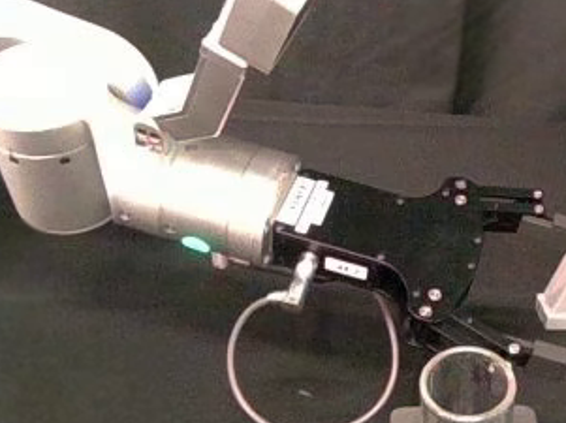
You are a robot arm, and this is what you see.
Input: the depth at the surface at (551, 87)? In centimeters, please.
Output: Depth: 78.7 cm.
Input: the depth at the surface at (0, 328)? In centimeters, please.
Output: Depth: 47.2 cm.
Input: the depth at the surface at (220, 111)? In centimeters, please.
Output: Depth: 31.4 cm.
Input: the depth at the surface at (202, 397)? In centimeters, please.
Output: Depth: 42.7 cm.
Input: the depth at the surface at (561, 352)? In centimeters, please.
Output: Depth: 32.7 cm.
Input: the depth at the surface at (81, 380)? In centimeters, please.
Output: Depth: 43.7 cm.
